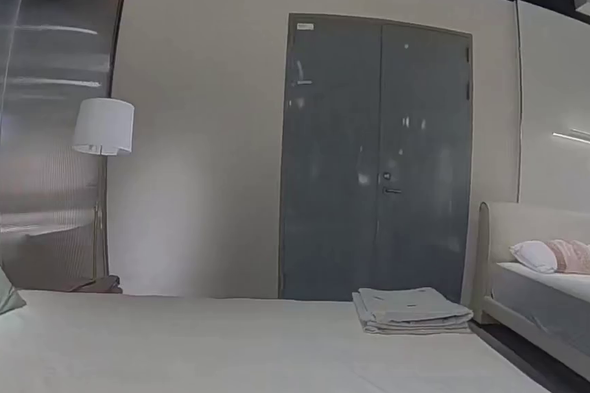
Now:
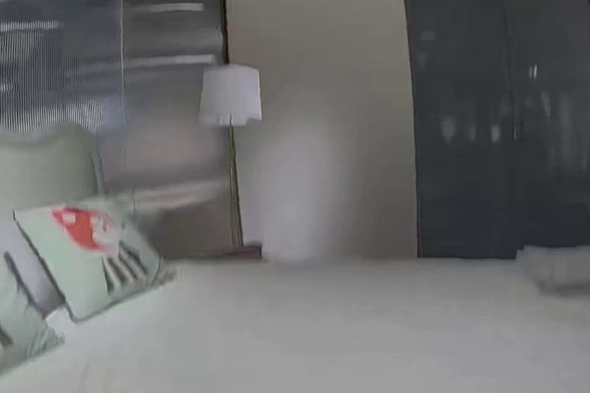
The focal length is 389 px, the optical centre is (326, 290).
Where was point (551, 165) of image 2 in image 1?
[413, 211]
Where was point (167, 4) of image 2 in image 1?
[61, 25]
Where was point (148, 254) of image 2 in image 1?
[0, 280]
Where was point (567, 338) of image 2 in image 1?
[374, 373]
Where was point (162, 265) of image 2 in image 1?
[12, 293]
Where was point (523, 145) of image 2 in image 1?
[386, 191]
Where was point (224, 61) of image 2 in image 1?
[106, 90]
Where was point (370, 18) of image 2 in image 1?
[253, 60]
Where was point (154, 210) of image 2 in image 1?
[18, 235]
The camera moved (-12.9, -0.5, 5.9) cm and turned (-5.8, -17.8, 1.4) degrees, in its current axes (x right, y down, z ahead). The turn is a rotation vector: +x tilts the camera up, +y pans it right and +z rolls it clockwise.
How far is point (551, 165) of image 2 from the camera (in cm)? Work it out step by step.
Same point in image 1: (413, 211)
Lens distortion: too large to triangulate
Depth ~ 238.1 cm
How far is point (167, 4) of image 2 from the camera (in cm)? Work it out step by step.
Same point in image 1: (61, 25)
Lens distortion: too large to triangulate
Depth ~ 189.1 cm
